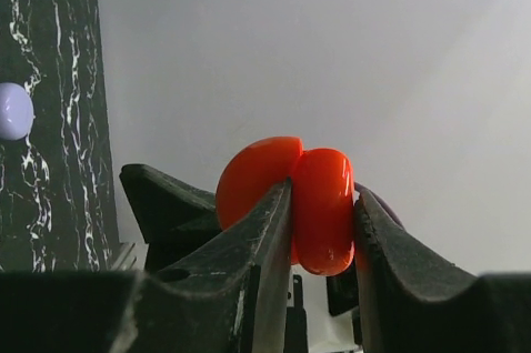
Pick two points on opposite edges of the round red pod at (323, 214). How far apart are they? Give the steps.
True size ≈ 4.1 cm
Edge pixels: (323, 149), (323, 274)
Apparent size = 274 - 149 = 125 px
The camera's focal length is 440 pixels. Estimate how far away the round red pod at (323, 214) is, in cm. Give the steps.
Depth = focal length · true size / apparent size = 440 · 4.1 / 125 = 14.4 cm
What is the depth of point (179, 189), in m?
0.24
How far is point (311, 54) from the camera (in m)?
0.74
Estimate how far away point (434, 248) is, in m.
0.83
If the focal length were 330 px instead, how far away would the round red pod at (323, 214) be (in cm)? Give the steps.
Depth = focal length · true size / apparent size = 330 · 4.1 / 125 = 10.8 cm
